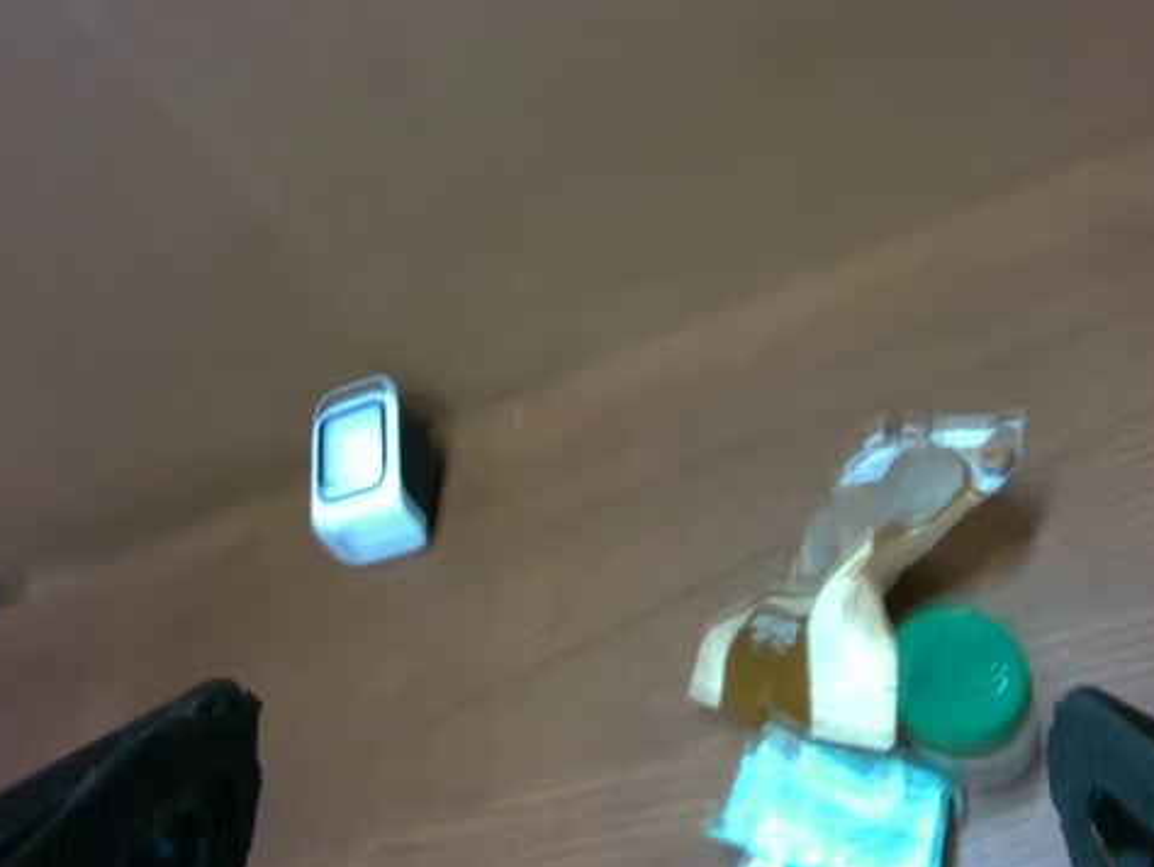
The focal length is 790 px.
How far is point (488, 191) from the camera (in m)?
0.614
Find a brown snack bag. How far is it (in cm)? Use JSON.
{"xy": [794, 666], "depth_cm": 39.4}
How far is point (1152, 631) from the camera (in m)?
0.418
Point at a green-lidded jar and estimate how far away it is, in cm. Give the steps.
Pixel: (962, 690)
Edges: (968, 607), (968, 782)
Span in the image = 782 - 607 = 175 px
Actual span ≈ 8.6 cm
Distance = focal length × actual span / span in the image = 790 × 8.6 / 175 = 38.8 cm
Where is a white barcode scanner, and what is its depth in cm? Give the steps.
Pixel: (373, 449)
Edges: (376, 376), (376, 561)
Span in the image = 561 - 376 = 185 px
Actual span ≈ 16.2 cm
Distance = focal length × actual span / span in the image = 790 × 16.2 / 185 = 69.2 cm
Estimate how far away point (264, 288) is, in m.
0.657
